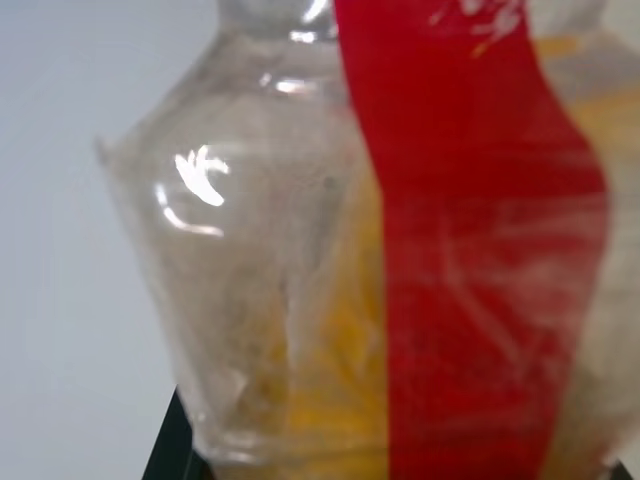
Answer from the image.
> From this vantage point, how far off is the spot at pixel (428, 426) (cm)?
7.3
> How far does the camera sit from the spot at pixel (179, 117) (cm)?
25.3
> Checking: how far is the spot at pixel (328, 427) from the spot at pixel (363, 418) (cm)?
0.8
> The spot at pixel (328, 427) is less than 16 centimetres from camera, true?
Yes.
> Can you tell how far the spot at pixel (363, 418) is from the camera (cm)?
7.9
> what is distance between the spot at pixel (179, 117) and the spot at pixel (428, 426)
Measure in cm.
24.1
